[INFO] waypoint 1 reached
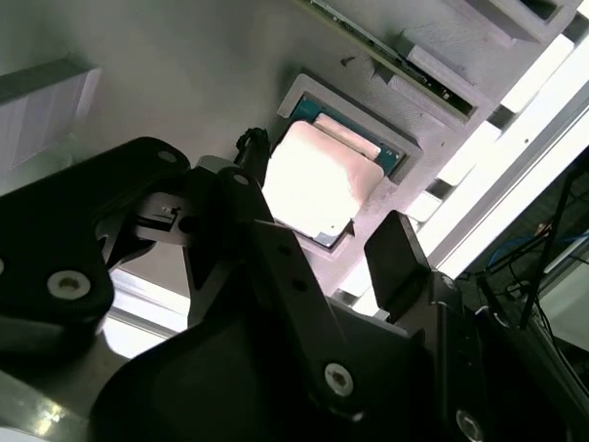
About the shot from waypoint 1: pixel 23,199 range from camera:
74 mm
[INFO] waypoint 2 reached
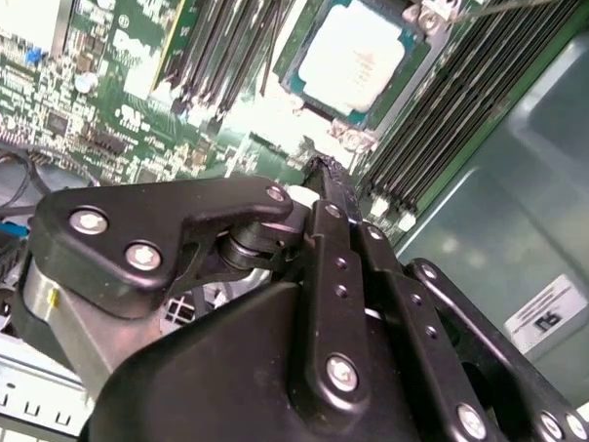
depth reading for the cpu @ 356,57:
193 mm
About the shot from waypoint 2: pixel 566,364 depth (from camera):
127 mm
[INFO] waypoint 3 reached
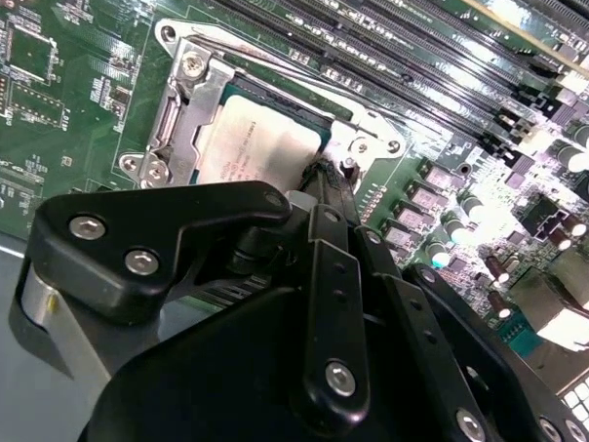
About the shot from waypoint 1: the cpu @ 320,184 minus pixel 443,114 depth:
23 mm
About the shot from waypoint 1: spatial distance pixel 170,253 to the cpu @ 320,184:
91 mm
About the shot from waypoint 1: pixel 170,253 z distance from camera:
199 mm
